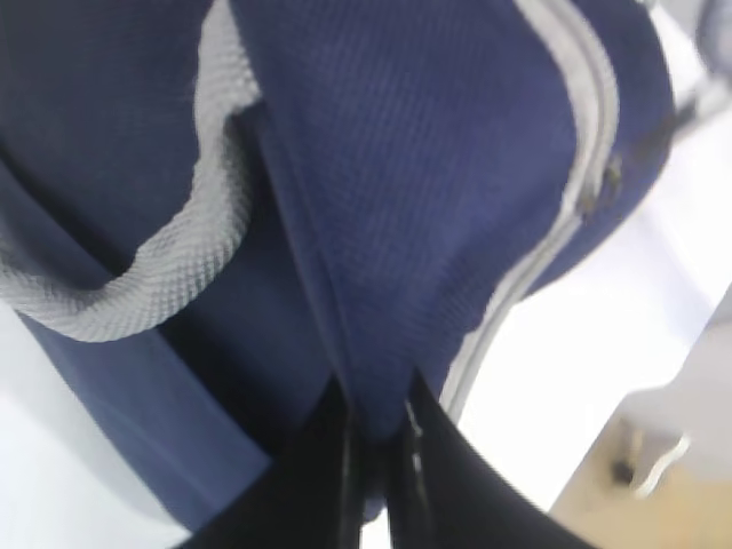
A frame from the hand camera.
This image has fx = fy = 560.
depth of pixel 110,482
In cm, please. 24.5
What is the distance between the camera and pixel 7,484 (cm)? 23.0
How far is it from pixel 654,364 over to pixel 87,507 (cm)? 36.9
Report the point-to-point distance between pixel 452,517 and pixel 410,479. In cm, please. 1.3
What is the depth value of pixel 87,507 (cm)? 23.9
